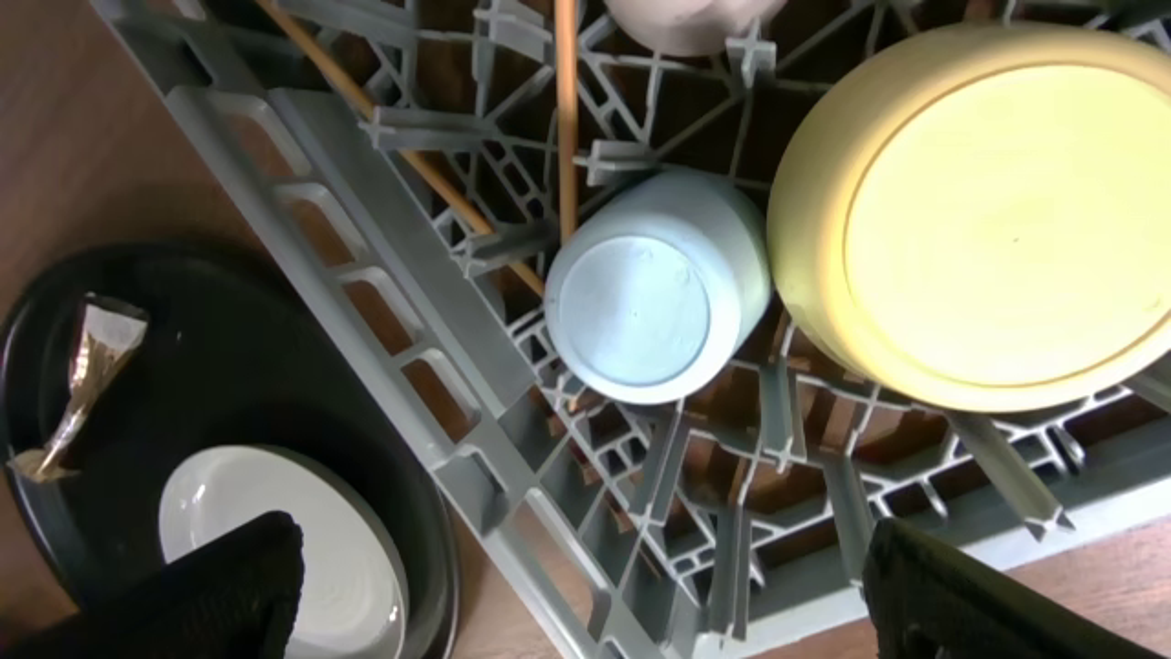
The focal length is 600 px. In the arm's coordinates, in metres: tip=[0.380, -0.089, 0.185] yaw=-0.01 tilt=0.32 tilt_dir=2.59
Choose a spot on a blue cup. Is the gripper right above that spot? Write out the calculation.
Blue cup: at (639, 306)
Going straight down, the gripper lands at: (660, 373)
Offset right in the image: about -0.007 m
Offset up in the image: about 0.019 m
Image right, in the arm's axes = (cos(yaw), sin(yaw)) = (cos(-0.01), sin(-0.01)) = (1.000, -0.010)
Image up, in the arm's axes = (-sin(yaw), cos(yaw)) = (0.010, 1.000)
Move = offset right * image right + offset up * image up = -0.007 * (1.000, -0.010) + 0.019 * (0.010, 1.000) = (-0.007, 0.019) m
New position = tip + move = (0.380, -0.089) + (-0.007, 0.019) = (0.373, -0.070) m
Length of the move = sqrt((-0.007)^2 + 0.019^2) = 0.02025 m
Lined up (within 0.02 m)? 0.02025 >= 0.02, so no
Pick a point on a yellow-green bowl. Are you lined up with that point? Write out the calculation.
Yellow-green bowl: at (990, 202)
Going straight down, the gripper lands at: (660, 373)
Offset right in the image: about 0.082 m
Offset up in the image: about 0.050 m
Image right, in the arm's axes = (cos(yaw), sin(yaw)) = (cos(-0.01), sin(-0.01)) = (1.000, -0.010)
Image up, in the arm's axes = (-sin(yaw), cos(yaw)) = (0.010, 1.000)
Move = offset right * image right + offset up * image up = 0.082 * (1.000, -0.010) + 0.050 * (0.010, 1.000) = (0.083, 0.049) m
New position = tip + move = (0.380, -0.089) + (0.083, 0.049) = (0.463, -0.040) m
Length of the move = sqrt(0.083^2 + 0.049^2) = 0.096 m
Lined up (within 0.02 m)? 0.096 >= 0.02, so no
